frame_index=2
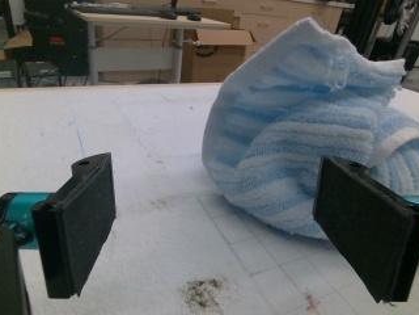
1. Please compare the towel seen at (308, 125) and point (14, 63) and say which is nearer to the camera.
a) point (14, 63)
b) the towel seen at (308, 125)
b
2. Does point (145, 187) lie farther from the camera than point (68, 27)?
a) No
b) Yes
a
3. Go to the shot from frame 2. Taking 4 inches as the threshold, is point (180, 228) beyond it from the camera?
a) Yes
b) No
a
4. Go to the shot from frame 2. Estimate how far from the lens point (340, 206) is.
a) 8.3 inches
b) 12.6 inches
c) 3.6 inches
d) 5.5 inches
c
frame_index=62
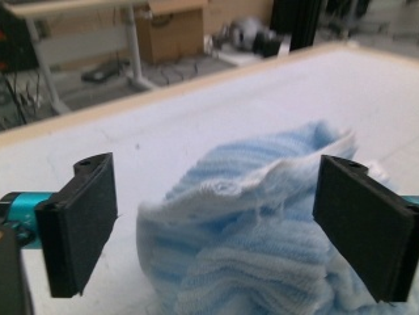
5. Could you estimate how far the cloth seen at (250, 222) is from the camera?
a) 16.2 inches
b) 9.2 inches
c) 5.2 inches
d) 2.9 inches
c
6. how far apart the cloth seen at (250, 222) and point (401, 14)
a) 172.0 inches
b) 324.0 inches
a
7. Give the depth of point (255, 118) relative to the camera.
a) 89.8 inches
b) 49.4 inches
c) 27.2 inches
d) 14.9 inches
d
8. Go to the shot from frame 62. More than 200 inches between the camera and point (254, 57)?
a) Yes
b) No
b
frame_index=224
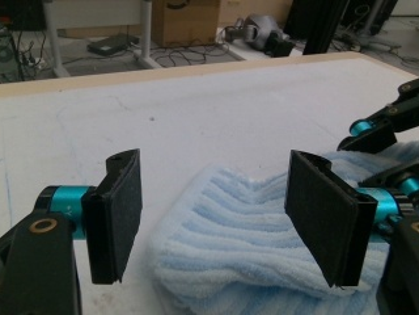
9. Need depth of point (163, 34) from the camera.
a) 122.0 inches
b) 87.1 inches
b
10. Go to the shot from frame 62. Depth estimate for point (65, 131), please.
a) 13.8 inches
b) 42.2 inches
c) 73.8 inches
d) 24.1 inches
a
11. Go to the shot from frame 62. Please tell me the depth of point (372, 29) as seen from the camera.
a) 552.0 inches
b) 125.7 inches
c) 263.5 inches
b
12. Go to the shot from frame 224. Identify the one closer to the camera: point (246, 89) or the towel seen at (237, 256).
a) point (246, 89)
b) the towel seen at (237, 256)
b
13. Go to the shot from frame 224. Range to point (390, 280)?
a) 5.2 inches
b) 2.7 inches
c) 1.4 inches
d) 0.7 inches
b
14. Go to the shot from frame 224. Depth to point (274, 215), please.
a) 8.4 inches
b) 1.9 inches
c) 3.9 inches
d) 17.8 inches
a
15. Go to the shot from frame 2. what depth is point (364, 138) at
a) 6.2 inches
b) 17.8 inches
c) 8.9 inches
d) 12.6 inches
a
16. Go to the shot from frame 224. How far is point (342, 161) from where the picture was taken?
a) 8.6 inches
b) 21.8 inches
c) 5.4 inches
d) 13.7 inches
a
